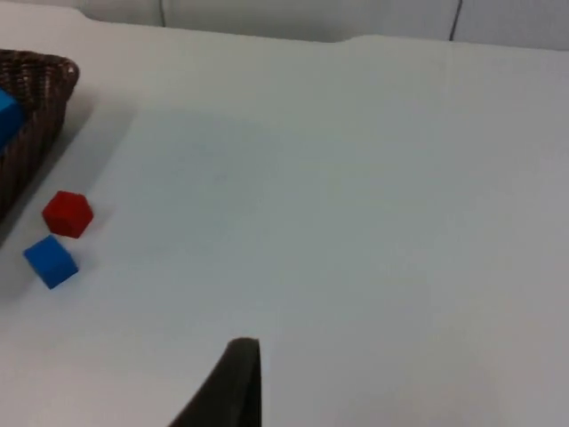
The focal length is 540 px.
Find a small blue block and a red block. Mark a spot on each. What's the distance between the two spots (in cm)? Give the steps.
Small blue block: at (48, 257), depth ≈ 46.4 cm
Red block: at (68, 213), depth ≈ 49.5 cm
Offset across the image ≈ 3.8 cm
Depth offset = 49.5 − 46.4 = 3.1 cm
Straight-line distance = √(offset across the image² + depth offset²) = √(3.8² + 3.1²) = 4.9 cm
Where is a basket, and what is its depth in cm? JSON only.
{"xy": [40, 80], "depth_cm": 59.8}
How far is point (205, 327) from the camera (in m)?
0.45
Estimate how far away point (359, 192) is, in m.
0.55
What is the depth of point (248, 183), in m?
0.56
